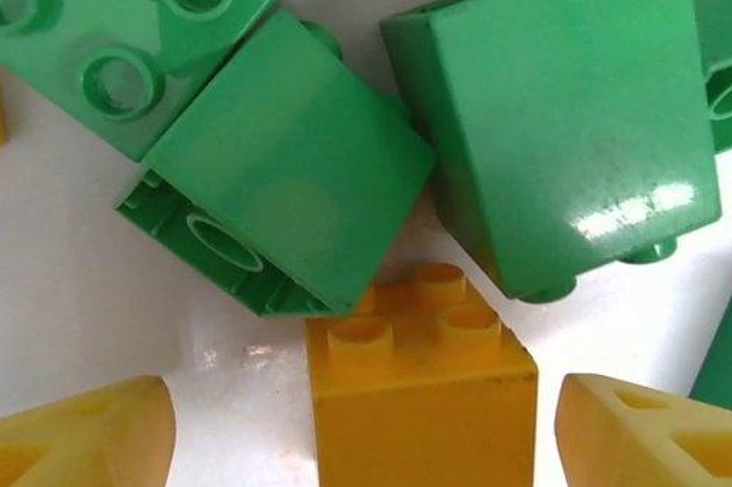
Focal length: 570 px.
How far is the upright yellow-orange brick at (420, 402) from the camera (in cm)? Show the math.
True size ≈ 3.1 cm
Endpoints: (314, 402), (535, 402)
Size in the image = 535 − 314 = 221 px
Depth = focal length × true size / size in the image = 570 × 3.1 / 221 = 8.0 cm
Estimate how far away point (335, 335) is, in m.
0.08
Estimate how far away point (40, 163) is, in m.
0.09
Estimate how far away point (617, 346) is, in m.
0.12
